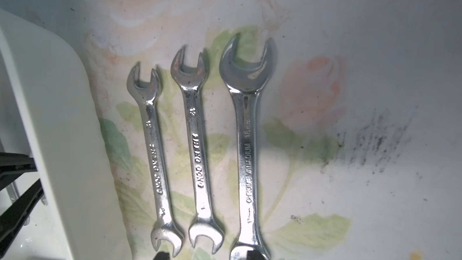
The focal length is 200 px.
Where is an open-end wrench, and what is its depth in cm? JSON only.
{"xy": [246, 81], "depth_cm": 13.8}
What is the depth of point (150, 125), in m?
0.161
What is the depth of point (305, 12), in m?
0.124
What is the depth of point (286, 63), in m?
0.132
